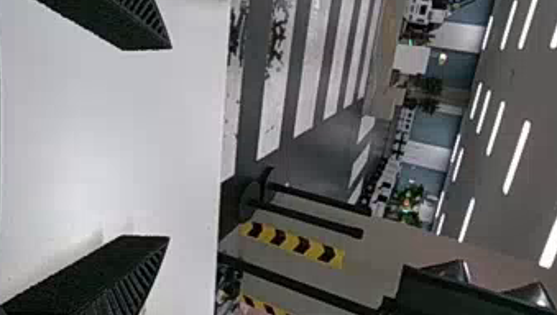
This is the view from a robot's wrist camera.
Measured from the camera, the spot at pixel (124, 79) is 0.45 metres away.
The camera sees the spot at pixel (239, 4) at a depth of 1.98 metres.
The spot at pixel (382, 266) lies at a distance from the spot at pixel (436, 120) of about 13.47 metres.
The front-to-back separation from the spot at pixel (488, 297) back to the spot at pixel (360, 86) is 4.28 metres.
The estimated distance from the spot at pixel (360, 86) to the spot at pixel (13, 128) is 5.81 metres.
